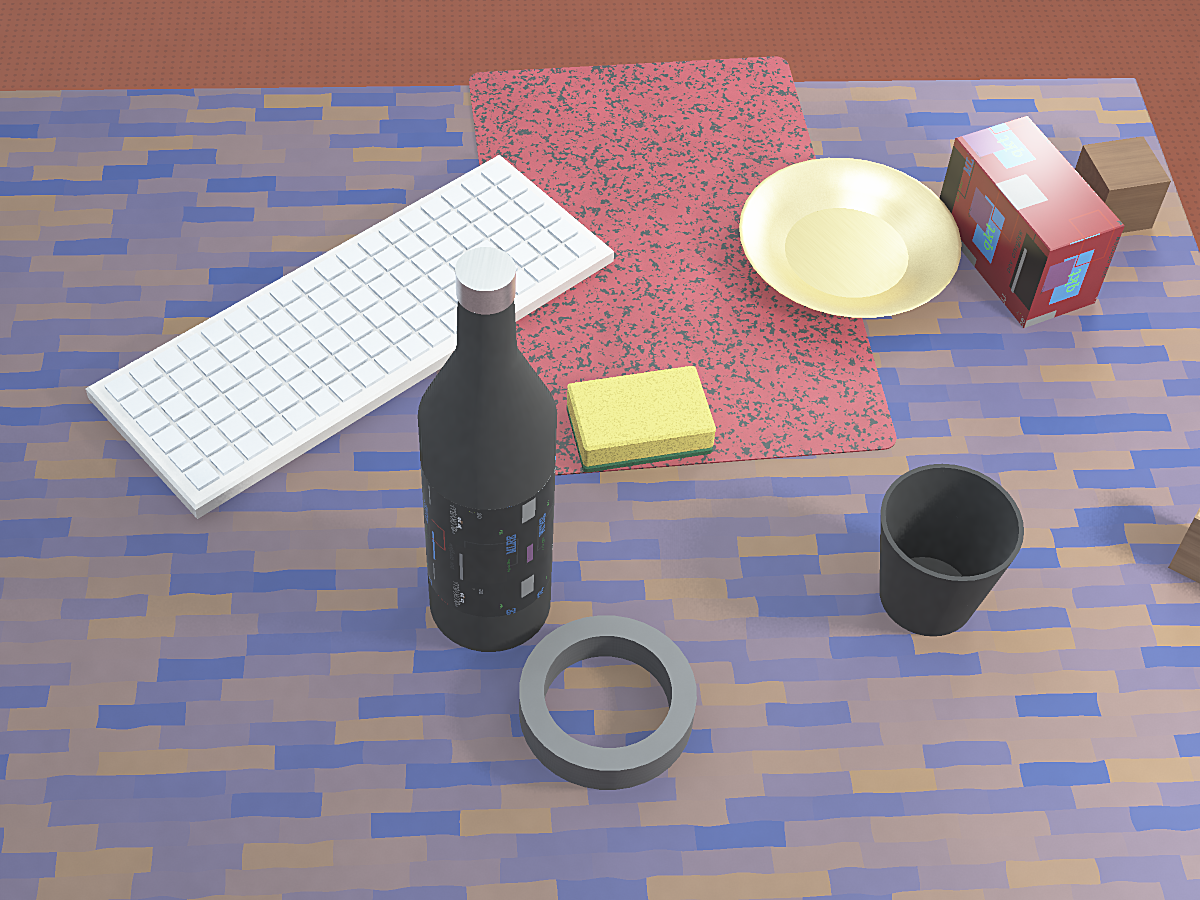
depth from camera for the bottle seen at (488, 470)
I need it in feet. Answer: 3.1 feet
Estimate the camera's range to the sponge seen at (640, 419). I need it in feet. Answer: 3.9 feet
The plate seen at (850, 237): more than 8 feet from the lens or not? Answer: no
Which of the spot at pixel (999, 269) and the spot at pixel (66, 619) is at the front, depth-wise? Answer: the spot at pixel (66, 619)
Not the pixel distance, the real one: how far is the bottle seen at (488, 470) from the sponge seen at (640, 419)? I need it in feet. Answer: 0.8 feet
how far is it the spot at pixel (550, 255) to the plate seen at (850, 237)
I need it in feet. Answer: 0.7 feet
